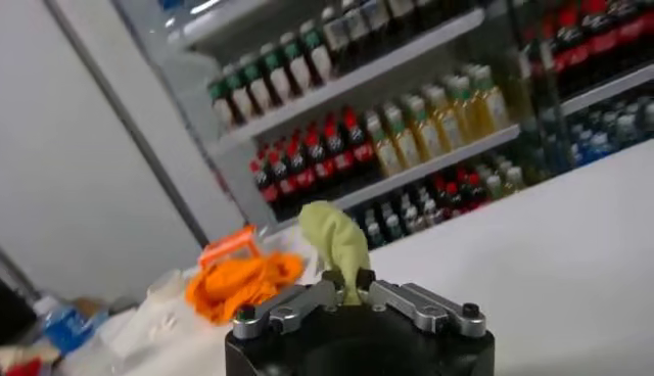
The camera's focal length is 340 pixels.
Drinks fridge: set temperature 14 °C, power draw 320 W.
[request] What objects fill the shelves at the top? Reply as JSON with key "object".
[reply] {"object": "bottles"}
[request] Compare the depth of the bottle shelves @ (410, 123) and the orange cloth @ (242, 282); which is closer to the camera?
[reply] orange cloth
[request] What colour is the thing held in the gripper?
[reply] It is pale yellow-green.
[request] the depth at pixel (367, 112)? Use millimetres.
[reply] 1227
[request] How far off is pixel (355, 135) from whoever took this picture? Use millimetres.
[reply] 1104
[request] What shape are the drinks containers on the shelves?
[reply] They are tall and roughly cylindrical, with narrow necks.
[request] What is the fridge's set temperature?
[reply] 14 °C
[request] Is pixel (76, 123) set back farther from the camera than pixel (282, 222)? Answer yes or no.
[reply] yes
